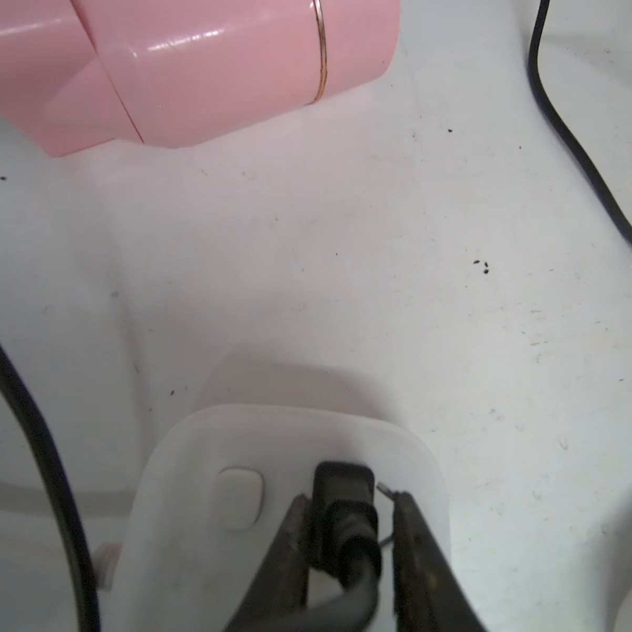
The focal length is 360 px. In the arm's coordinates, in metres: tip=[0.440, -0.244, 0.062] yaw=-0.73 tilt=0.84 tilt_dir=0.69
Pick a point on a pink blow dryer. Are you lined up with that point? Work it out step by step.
Pink blow dryer: pixel (176, 66)
Going straight down, the gripper lands at: (351, 509)
Offset right in the picture ≈ -0.065 m
Offset up in the picture ≈ 0.137 m
Picture right, in the arm's axes = (cos(yaw), sin(yaw)) = (cos(-0.73), sin(-0.73)) = (0.745, -0.667)
Picture up, in the arm's axes = (-sin(yaw), cos(yaw)) = (0.667, 0.745)
Move = offset right * picture right + offset up * picture up = -0.065 * (0.745, -0.667) + 0.137 * (0.667, 0.745) = (0.043, 0.145) m
Goal = tip + move = (0.440, -0.244) + (0.043, 0.145) = (0.483, -0.099) m
Length of the move = sqrt(0.043^2 + 0.145^2) = 0.151 m
Lined up (within 0.02 m)? 0.151 >= 0.02, so no
